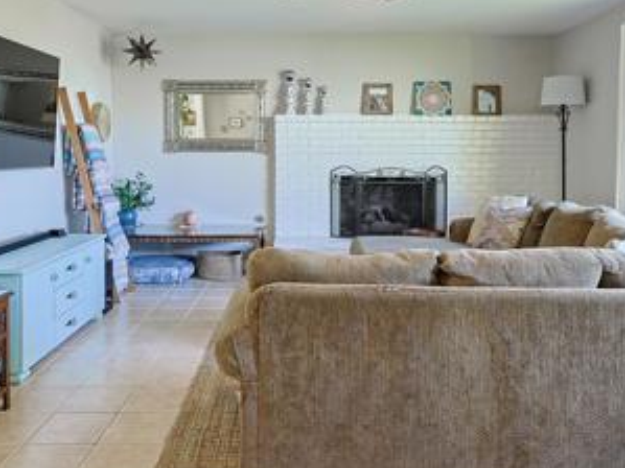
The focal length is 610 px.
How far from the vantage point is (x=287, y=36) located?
19.2 feet

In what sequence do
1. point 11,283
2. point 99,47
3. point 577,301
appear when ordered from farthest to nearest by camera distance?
point 99,47 → point 11,283 → point 577,301

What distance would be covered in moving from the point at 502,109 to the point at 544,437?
4463 millimetres

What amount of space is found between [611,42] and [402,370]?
3.96m

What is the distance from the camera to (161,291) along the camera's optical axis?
5242 millimetres

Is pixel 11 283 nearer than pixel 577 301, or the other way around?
pixel 577 301

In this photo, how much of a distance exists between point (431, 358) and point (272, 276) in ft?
2.08

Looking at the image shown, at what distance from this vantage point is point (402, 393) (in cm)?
221

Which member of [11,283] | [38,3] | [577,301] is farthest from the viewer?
[38,3]

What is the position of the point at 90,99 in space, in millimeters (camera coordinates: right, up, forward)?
(-1971, 1210, 5302)

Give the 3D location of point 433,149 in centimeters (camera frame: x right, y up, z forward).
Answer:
(119, 85, 592)

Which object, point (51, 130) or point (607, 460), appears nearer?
point (607, 460)

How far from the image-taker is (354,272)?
2.27 metres

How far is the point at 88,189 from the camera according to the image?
15.6 ft

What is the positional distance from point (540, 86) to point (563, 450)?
461cm

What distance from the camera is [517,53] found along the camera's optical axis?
19.6ft

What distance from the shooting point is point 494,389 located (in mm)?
2196

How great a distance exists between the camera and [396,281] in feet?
7.49

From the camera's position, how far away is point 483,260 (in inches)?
89.7

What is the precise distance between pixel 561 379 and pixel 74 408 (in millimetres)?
2135

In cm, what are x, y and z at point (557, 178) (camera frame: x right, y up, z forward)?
(240, 56, 596)

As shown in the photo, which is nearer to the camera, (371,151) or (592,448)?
(592,448)

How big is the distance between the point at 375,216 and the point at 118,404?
3.60m
